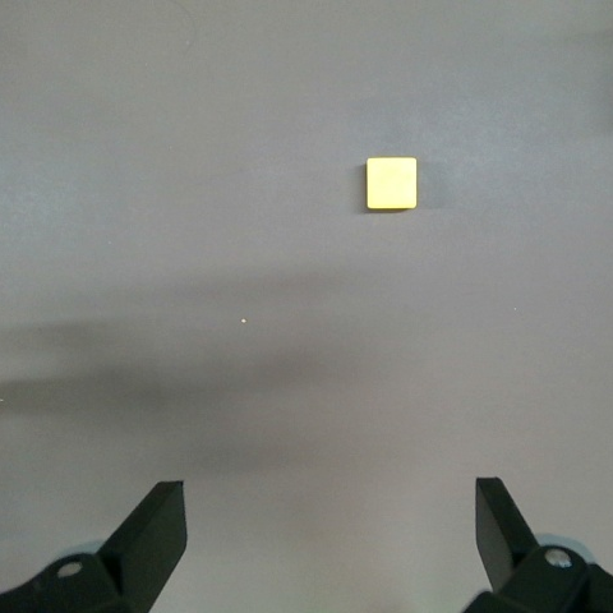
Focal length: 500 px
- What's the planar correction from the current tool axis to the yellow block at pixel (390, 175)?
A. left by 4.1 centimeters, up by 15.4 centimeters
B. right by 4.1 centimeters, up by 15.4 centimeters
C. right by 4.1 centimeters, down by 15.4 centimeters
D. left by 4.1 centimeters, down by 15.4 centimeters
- B
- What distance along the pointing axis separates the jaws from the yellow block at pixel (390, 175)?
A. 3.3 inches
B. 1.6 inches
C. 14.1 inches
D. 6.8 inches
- C
